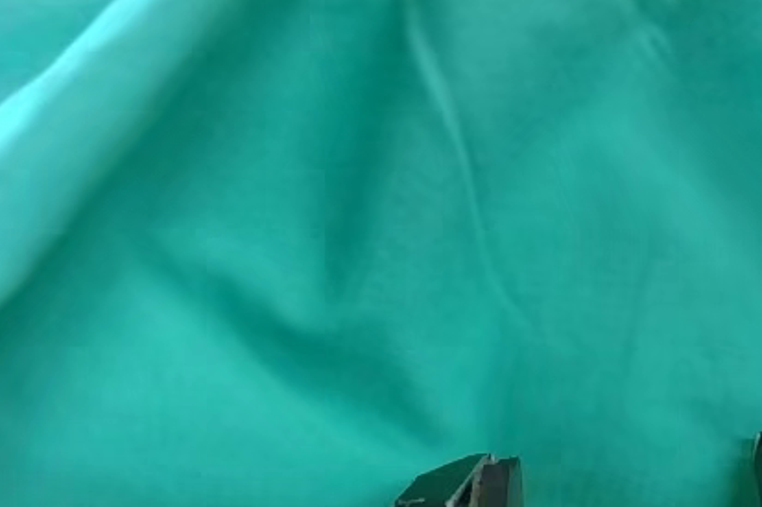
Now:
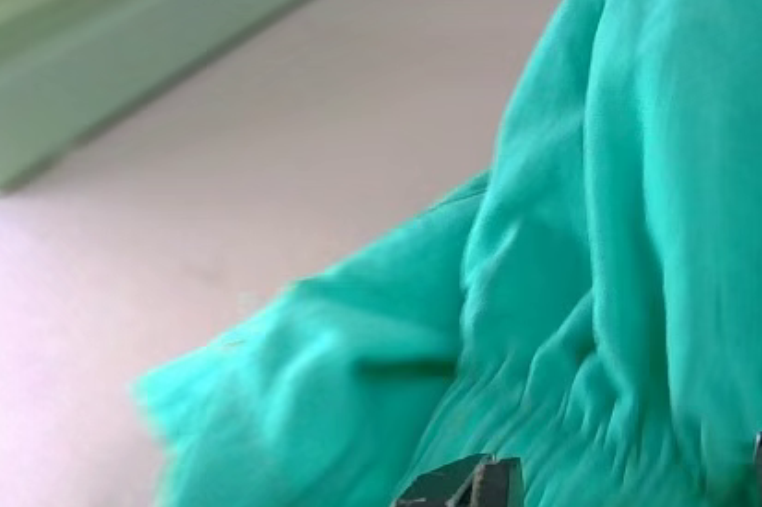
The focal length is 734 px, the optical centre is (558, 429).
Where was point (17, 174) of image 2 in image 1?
out of view
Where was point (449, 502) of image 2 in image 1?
on the gripper
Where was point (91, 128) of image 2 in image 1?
out of view
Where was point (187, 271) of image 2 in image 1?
out of view
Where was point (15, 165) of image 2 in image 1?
out of view
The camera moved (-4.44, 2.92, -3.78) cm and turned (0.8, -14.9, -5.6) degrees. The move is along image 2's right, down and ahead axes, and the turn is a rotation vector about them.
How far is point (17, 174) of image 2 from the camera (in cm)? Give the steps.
Match in image 1: out of view, so can't triangulate
Depth by eye ≈ 25.0 cm
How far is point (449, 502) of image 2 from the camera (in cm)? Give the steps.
Match in image 1: it moves with the camera, so can't triangulate
Depth by eye ≈ 7.3 cm
